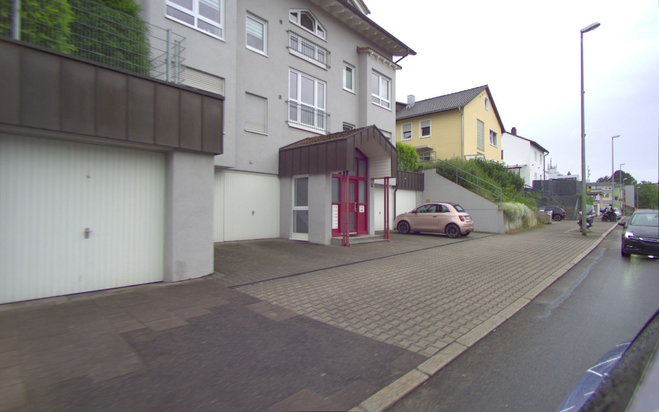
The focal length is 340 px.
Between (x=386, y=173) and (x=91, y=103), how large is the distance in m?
9.68

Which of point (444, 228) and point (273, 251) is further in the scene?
point (444, 228)

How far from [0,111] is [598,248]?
1600cm

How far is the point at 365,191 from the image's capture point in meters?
13.3

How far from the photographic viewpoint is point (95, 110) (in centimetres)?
516

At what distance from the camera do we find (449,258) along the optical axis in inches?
358

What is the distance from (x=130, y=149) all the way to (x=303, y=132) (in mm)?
8446

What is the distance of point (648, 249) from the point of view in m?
10.1

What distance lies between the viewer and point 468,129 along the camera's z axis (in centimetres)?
2705

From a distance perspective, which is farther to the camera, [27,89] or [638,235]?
[638,235]

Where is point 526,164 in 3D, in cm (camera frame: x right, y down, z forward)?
(2574, -466, 4350)

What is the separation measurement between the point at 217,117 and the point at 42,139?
8.92 ft

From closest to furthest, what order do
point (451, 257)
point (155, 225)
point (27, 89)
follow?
point (27, 89) → point (155, 225) → point (451, 257)

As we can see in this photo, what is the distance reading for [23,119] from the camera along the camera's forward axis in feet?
15.0

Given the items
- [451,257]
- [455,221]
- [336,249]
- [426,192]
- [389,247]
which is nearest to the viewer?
[451,257]

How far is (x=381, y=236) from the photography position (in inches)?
579

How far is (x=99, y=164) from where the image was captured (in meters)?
5.66

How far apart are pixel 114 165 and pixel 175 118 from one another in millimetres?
1288

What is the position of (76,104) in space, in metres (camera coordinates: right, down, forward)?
(-3.63, -1.37, 4.98)

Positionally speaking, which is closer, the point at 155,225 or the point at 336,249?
the point at 155,225

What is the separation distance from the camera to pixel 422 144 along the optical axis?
1141 inches

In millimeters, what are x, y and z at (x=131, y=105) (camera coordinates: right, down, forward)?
(-3145, -1513, 5534)

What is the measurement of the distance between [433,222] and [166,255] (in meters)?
11.9
